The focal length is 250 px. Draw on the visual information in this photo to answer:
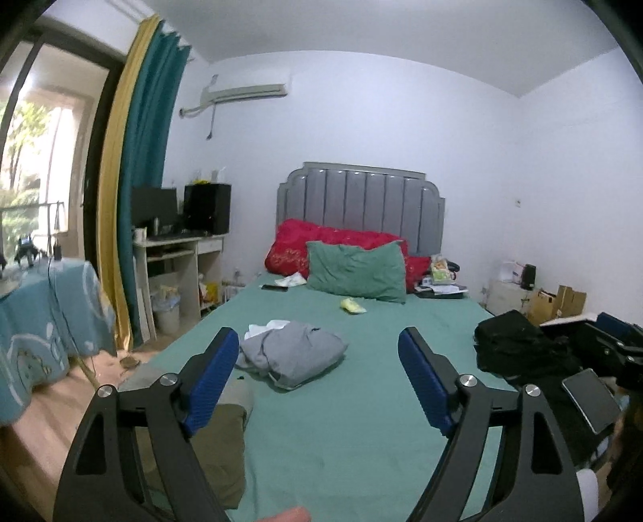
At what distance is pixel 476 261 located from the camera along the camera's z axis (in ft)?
6.535

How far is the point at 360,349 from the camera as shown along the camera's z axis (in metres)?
0.856

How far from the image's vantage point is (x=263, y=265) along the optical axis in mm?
2197

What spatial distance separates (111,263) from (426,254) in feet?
7.719

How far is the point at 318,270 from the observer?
5.093ft

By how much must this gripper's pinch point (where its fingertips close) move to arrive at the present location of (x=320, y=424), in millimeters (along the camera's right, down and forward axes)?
(7, 346, 361)

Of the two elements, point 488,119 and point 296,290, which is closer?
point 296,290

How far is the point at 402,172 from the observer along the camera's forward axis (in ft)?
6.197

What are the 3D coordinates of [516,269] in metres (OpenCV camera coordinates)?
(1.903, 0.070, 1.823)

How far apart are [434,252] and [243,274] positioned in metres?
1.711

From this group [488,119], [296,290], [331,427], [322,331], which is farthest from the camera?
[488,119]

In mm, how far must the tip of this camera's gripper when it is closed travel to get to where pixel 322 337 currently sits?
637

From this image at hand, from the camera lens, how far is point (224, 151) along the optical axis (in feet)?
6.683

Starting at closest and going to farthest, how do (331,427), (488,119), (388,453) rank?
(388,453)
(331,427)
(488,119)

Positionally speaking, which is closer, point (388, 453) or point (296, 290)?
point (388, 453)

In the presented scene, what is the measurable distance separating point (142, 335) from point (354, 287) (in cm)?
145.5

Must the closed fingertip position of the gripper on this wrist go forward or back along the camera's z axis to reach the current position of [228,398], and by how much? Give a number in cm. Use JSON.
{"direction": "forward", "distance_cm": 29.6}

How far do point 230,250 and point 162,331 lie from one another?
3.198 ft

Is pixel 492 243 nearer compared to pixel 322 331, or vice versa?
pixel 322 331

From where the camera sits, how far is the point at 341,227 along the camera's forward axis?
2020 mm

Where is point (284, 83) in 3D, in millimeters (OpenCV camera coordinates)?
(-298, -1577, 1769)

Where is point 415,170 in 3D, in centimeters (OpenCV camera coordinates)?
(83.1, -78.6, 190.4)

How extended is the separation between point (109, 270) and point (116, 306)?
9.41 inches

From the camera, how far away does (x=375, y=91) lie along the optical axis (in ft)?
5.922

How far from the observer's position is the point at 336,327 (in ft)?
3.383

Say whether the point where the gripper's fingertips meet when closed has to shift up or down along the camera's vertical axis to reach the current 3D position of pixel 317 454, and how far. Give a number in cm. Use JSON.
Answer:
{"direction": "down", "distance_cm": 36.3}

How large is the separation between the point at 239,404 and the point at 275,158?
2000 millimetres
